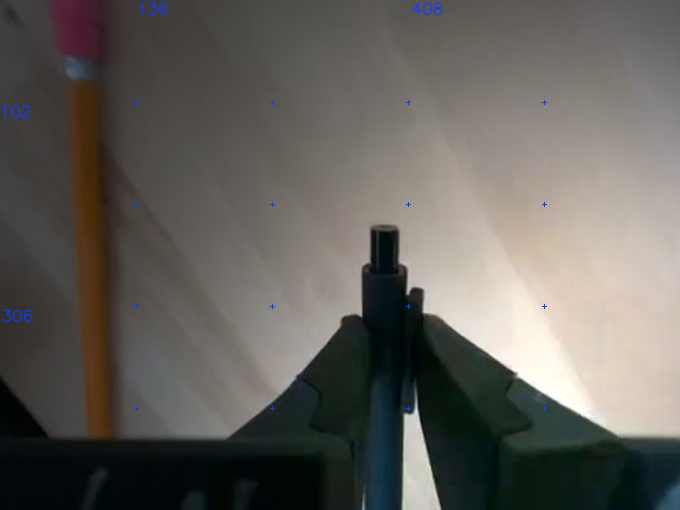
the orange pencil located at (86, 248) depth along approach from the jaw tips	5.1 cm
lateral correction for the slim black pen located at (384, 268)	Left by 0.3 cm
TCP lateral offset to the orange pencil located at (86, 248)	Left by 9.8 cm
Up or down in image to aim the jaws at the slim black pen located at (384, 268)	Up
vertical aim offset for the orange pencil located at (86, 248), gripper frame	Up by 0.4 cm
